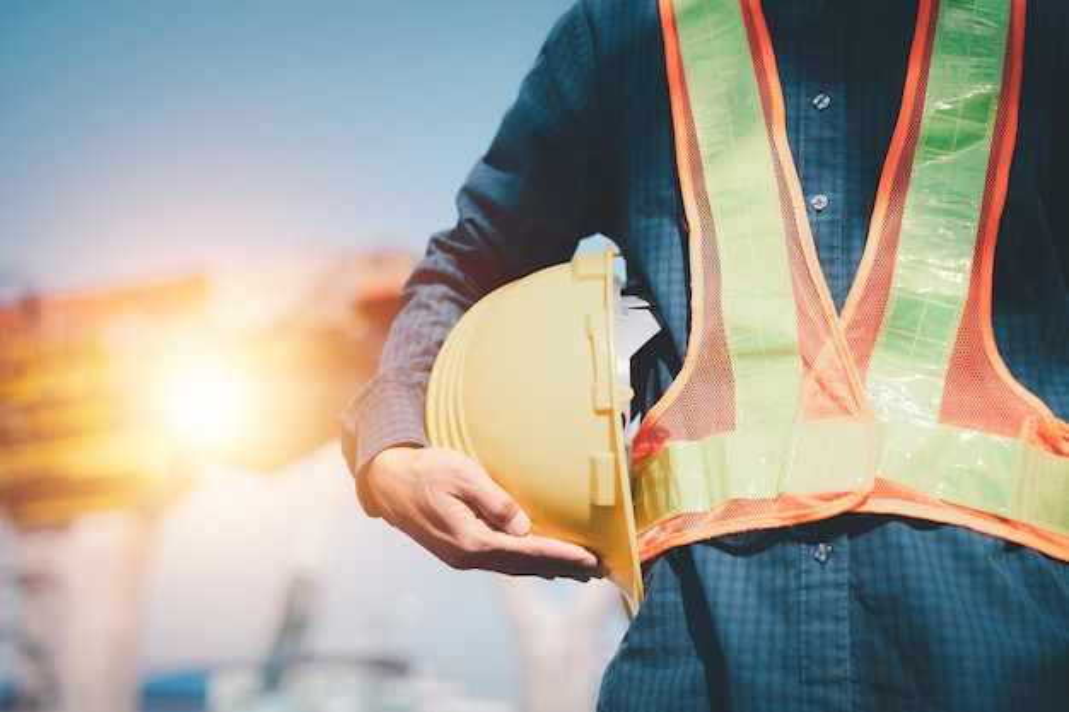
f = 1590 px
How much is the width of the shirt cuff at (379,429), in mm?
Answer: A grasp on the shirt cuff at (379,429) requires a jaw opening of about 93 mm.
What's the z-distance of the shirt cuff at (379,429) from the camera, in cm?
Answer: Measured from the camera, the shirt cuff at (379,429) is 119.6 cm away.
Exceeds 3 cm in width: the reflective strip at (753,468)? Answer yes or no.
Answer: Yes.
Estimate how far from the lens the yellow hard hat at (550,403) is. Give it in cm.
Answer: The camera sees the yellow hard hat at (550,403) at a depth of 110.8 cm.
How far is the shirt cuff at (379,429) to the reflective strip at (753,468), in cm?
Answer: Measured in 3D, the distance from the shirt cuff at (379,429) to the reflective strip at (753,468) is 31.2 cm.
